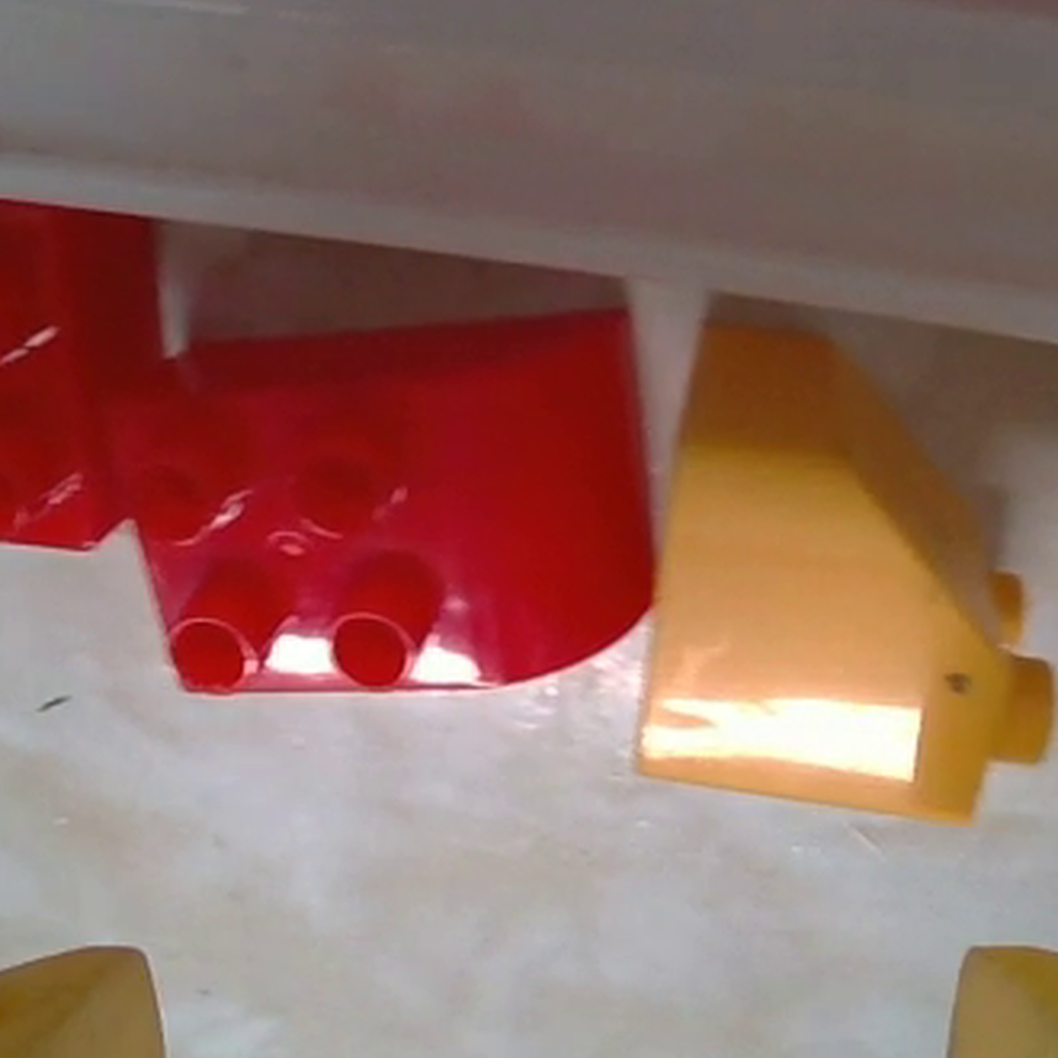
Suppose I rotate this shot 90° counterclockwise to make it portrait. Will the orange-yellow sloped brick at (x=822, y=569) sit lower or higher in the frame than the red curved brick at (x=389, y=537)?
Higher

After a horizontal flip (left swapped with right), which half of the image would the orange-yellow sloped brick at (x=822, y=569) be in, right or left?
Left

